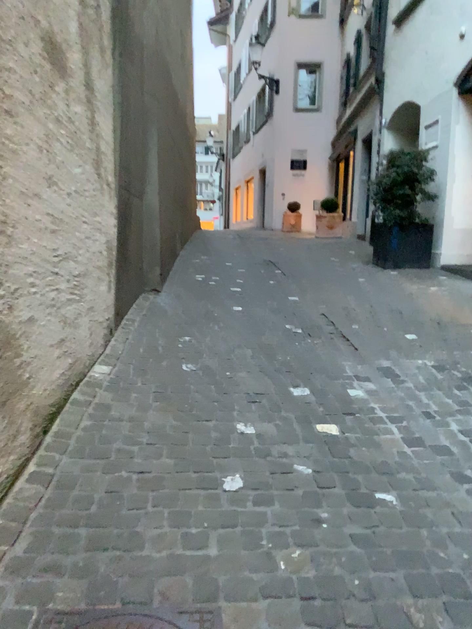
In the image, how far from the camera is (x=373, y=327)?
13.9 feet

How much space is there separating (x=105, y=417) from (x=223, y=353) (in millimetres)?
1129

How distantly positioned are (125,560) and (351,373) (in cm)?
199

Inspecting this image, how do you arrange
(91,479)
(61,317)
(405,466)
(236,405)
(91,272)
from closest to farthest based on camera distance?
(91,479) → (405,466) → (61,317) → (236,405) → (91,272)

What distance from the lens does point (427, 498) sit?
201cm

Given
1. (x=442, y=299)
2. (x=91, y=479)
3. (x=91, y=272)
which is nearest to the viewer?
(x=91, y=479)

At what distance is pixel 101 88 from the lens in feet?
10.8

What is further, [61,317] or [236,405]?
[236,405]

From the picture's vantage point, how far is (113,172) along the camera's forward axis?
12.0 ft

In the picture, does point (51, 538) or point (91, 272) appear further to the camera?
point (91, 272)

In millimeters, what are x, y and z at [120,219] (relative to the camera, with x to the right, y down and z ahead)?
(-894, -694, 4012)

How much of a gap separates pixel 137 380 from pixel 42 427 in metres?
0.77

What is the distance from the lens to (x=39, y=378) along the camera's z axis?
2.14 m

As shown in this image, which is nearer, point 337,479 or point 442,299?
point 337,479

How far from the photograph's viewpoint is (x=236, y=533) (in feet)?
5.79

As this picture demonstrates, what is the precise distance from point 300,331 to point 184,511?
7.69ft

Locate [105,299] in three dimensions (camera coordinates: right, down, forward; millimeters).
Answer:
(-861, -52, 3422)

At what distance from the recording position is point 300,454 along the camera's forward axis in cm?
229

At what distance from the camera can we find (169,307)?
4.58 meters

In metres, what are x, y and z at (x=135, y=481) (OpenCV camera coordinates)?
(-0.39, 0.68, 2.02)

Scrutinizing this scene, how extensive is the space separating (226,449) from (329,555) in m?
0.72

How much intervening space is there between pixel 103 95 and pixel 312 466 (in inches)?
104

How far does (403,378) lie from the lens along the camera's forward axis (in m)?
3.19
